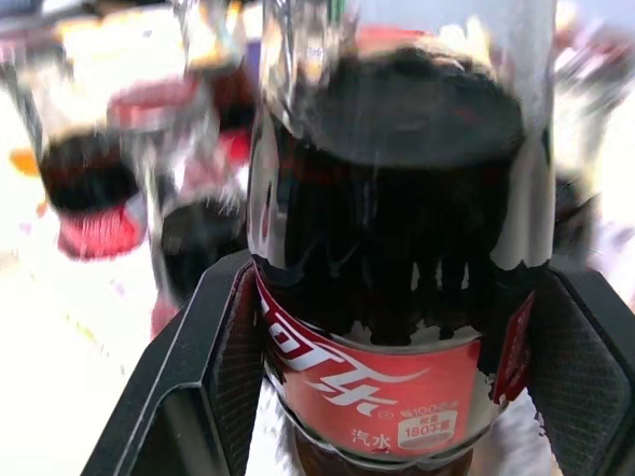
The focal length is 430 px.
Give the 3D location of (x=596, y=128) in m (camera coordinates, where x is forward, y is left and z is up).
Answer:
(0.128, -0.086, 0.034)

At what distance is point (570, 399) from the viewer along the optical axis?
0.221 feet

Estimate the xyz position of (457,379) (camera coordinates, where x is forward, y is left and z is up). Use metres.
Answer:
(0.066, -0.022, -0.022)

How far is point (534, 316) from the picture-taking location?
0.077 metres

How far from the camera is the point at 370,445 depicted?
0.243ft

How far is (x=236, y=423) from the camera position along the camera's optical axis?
6.7 cm

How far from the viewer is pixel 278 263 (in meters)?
0.066

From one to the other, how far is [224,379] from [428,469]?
2.04 inches

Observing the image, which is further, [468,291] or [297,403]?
[297,403]

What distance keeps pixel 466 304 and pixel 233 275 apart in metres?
0.040

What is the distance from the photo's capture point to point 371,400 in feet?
0.223

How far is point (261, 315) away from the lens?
0.076m

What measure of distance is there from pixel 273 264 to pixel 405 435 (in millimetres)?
37

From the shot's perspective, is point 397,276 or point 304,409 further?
point 304,409

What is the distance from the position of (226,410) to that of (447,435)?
39mm

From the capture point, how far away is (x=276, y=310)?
0.228ft

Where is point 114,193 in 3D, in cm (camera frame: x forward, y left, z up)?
(19.5, 9.3, 2.1)

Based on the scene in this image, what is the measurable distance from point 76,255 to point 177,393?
17.8 centimetres

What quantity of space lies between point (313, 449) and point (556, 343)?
0.057m

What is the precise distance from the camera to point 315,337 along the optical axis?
0.216 feet
